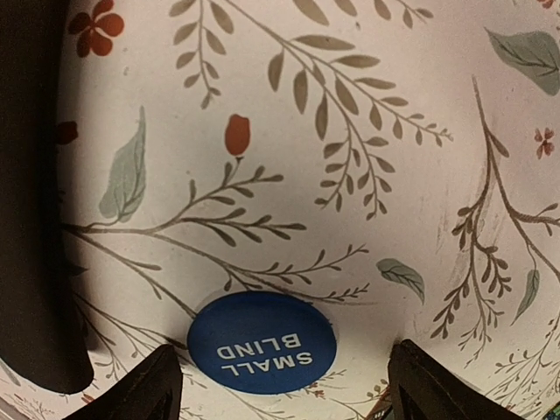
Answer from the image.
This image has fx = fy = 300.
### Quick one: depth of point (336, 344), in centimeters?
That's 8.9cm.

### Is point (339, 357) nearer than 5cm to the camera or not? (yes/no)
no

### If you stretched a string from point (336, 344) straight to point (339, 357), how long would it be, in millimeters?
Roughly 10mm in a straight line.

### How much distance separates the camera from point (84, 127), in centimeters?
6.5cm or so.

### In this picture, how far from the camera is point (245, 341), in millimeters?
The depth is 87mm.

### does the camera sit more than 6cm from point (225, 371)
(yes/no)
yes

